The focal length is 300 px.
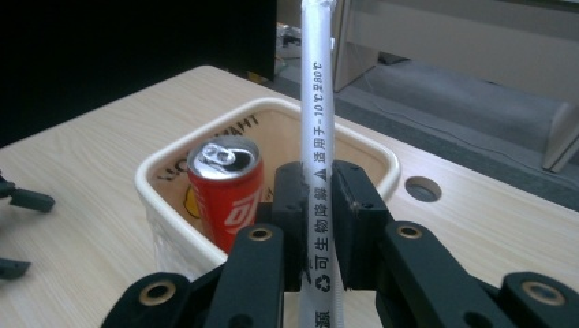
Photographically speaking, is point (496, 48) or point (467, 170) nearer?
point (467, 170)

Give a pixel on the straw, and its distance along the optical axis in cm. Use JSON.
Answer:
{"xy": [318, 137], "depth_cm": 10.9}

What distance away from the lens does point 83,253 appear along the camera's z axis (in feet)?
1.082

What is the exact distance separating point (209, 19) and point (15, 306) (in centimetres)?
134.2

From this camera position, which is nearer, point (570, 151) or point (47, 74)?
point (47, 74)

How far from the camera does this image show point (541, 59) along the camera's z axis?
1.203 m

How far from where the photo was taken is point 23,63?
32.54 inches

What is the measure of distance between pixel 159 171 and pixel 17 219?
10.78 inches

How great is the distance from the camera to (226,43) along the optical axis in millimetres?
1537

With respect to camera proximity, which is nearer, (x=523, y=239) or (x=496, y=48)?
(x=523, y=239)

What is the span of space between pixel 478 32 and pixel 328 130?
1523 mm

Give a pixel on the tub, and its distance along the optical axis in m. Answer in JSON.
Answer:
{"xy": [167, 231], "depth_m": 0.201}

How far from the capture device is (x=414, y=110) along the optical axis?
1.759 metres

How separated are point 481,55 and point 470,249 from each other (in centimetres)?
131.2

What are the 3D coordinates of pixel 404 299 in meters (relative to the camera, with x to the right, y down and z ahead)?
(0.025, 0.029, 0.063)

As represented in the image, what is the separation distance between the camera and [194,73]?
65.8cm

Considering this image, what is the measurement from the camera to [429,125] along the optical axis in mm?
1654

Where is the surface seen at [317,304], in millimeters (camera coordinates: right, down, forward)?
(8, 40, 84)

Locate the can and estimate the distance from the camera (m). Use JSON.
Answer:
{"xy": [227, 196], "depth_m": 0.211}

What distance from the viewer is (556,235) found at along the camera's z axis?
0.360 meters
